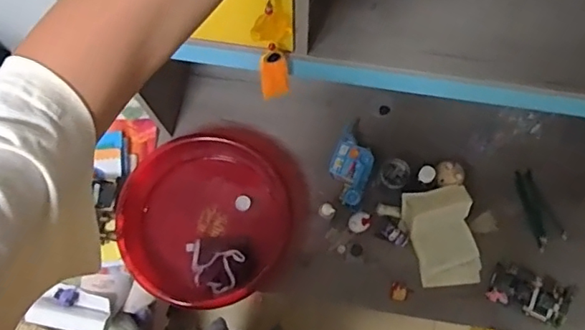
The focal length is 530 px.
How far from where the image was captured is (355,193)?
111.1cm

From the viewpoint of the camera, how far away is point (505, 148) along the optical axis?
115.2 centimetres

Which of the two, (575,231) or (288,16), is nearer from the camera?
(288,16)

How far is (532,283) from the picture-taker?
111.4 cm

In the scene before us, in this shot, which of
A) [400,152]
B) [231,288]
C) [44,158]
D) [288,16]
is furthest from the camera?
[400,152]

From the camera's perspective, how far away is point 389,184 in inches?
44.18

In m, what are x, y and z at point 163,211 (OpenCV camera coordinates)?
(-0.281, 0.101, 1.151)

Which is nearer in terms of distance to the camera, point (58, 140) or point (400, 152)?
point (58, 140)

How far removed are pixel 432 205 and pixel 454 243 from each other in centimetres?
9.6

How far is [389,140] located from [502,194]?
27.9 centimetres

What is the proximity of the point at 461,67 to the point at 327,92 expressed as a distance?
444mm

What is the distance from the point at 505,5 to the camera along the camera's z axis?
72.6cm

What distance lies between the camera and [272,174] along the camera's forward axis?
1147 mm

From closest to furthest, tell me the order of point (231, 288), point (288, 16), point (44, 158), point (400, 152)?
point (44, 158), point (288, 16), point (231, 288), point (400, 152)

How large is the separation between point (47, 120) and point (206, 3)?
0.113 m

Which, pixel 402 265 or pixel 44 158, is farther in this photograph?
pixel 402 265

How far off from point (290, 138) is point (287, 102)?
0.265ft

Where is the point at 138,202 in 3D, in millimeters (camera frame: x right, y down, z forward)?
(-332, 81, 1137)

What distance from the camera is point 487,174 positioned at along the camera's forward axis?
1161 millimetres

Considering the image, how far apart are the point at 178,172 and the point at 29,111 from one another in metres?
0.890

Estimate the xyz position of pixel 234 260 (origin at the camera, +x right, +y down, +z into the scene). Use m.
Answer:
(-0.122, 0.200, 1.098)

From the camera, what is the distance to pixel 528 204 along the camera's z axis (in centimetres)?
115.1

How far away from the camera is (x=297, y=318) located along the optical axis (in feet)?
5.430
